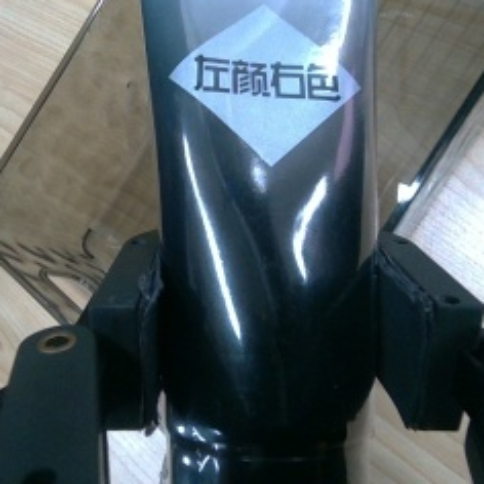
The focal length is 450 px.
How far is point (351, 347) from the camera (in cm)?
7.8
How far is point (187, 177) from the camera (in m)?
0.076
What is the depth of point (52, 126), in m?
0.208
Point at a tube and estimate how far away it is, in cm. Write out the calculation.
Position in the image: (259, 58)
Edge pixels: (163, 237), (372, 237)
Apparent size = 372 - 163 = 209 px
Physical size ~ 3.7 cm
Distance from the camera = focal length * physical size / apparent size = 450 * 3.7 / 209 = 8.0 cm
